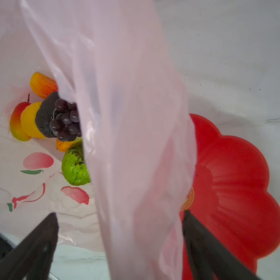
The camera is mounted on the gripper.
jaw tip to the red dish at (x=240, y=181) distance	24 centimeters.
